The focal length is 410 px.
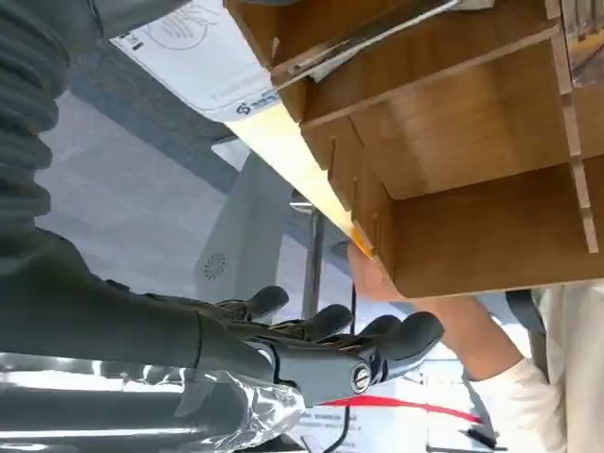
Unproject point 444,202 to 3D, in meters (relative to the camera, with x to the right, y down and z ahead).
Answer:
(0.082, -0.014, 0.232)

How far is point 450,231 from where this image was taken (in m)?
0.222

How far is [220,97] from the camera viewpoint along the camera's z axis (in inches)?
10.08

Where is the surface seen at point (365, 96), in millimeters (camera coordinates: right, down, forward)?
(25, -51, 161)

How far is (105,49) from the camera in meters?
1.198

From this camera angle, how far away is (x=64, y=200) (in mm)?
2122

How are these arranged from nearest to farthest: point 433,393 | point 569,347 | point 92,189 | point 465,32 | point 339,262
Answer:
point 465,32, point 569,347, point 92,189, point 339,262, point 433,393

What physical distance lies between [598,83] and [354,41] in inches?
4.36

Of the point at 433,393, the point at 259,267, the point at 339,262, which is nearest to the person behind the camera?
the point at 259,267

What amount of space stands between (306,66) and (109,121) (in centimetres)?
153.0

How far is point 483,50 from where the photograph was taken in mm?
135

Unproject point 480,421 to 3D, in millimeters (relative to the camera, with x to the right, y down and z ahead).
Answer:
(1357, 1479, 2999)

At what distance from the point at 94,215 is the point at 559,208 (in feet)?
7.899

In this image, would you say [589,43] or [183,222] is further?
[183,222]

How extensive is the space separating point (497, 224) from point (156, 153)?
5.330 feet

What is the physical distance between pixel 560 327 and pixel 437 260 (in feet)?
2.423

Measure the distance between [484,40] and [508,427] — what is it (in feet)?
2.412

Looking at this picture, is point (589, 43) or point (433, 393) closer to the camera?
point (589, 43)

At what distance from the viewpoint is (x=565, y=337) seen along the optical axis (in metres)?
0.748

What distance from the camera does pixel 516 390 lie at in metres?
0.657

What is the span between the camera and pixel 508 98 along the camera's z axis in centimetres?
18.5

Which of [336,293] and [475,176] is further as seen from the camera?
[336,293]

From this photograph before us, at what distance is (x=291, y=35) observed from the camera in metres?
0.166
